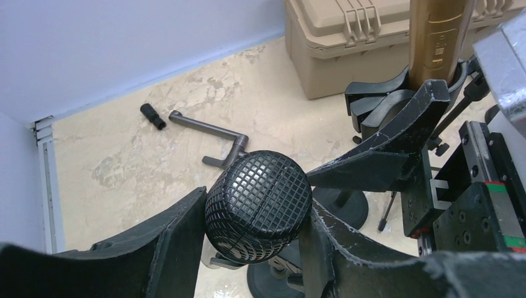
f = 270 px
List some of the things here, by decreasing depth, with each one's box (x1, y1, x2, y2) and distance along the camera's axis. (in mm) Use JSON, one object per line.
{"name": "small black cylinder", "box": [140, 104, 166, 130], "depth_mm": 610}
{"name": "gray metal crank handle", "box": [169, 111, 249, 169], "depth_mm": 560}
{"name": "black round base stand", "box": [313, 187, 369, 230], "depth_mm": 495}
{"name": "tan plastic case", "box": [285, 0, 526, 99], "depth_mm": 460}
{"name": "black round base stand", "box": [247, 262, 305, 298], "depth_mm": 440}
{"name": "brown cylindrical bottle", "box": [409, 0, 476, 90], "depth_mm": 163}

